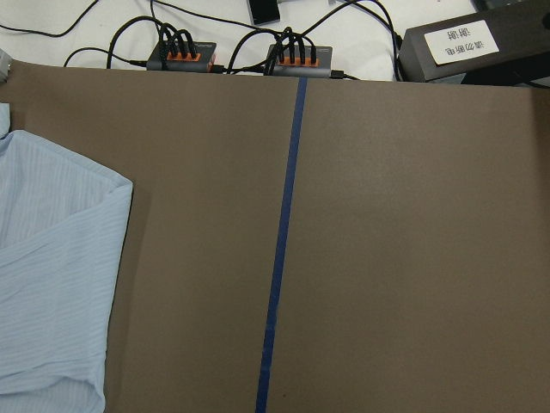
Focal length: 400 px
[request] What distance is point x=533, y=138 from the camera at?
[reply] 422 mm
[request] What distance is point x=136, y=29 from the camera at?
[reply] 641 mm
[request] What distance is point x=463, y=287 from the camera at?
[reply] 387 mm
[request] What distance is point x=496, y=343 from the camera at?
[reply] 370 mm
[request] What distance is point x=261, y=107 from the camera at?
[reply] 463 mm
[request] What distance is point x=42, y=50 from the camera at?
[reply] 654 mm
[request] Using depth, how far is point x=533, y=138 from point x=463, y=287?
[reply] 180 mm
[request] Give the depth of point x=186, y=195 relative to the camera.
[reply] 441 mm
